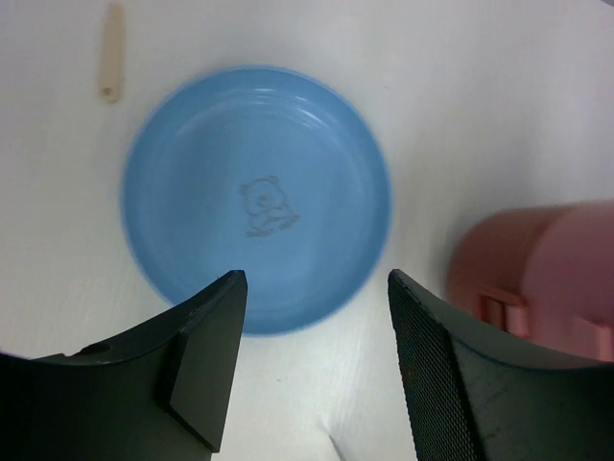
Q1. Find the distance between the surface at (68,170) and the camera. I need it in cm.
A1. Approximately 26.8 cm.

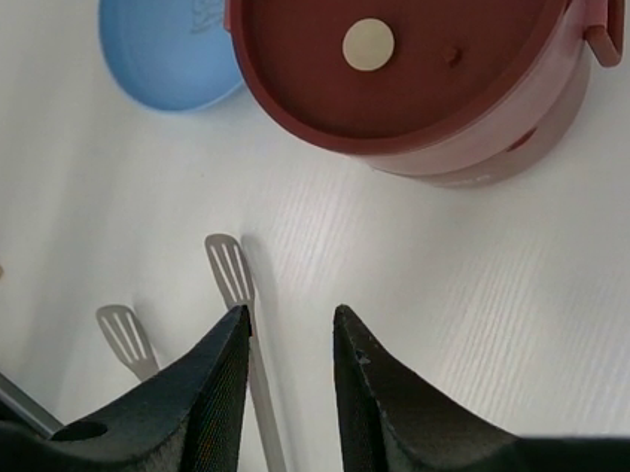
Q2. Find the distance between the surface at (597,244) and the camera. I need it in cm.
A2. Approximately 34.2 cm.

